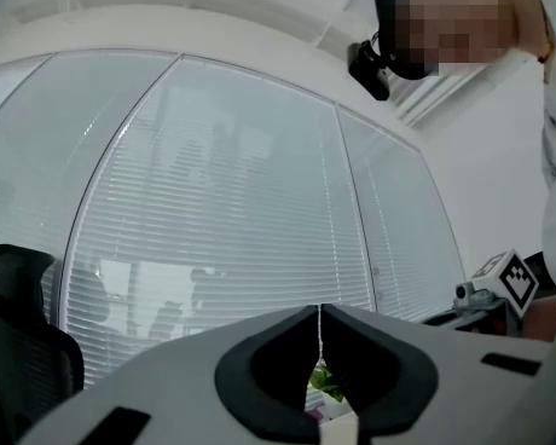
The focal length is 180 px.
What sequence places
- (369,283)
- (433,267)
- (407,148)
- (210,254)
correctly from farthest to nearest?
(407,148)
(433,267)
(369,283)
(210,254)

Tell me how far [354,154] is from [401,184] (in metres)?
0.434

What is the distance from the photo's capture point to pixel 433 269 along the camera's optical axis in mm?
865

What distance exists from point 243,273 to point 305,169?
20.86 inches

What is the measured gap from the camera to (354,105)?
1277 millimetres

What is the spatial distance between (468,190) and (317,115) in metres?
1.525

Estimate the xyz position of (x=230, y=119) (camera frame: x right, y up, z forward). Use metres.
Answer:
(-0.238, 0.476, 0.801)

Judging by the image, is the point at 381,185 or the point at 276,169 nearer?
the point at 276,169

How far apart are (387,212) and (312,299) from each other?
2.194ft

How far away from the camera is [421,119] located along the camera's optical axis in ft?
5.341

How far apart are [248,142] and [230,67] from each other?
0.656 meters

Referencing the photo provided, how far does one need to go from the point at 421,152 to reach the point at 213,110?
6.243 ft

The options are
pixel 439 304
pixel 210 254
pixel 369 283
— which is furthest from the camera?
pixel 439 304

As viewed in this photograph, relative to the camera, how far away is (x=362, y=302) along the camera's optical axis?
0.652 metres

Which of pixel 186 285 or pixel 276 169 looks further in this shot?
pixel 276 169

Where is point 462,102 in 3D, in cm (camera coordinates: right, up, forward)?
(191.4, 136.8, 112.4)

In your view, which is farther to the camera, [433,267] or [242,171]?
[433,267]

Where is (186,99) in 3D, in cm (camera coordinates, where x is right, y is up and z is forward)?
(-45.7, 57.0, 76.4)

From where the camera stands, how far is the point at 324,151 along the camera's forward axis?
92.3 cm

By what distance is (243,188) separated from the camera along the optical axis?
69.5cm

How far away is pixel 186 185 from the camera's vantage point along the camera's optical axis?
62.8cm

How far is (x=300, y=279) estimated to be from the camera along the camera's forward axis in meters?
0.626

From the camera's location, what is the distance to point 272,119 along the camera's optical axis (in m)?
0.889
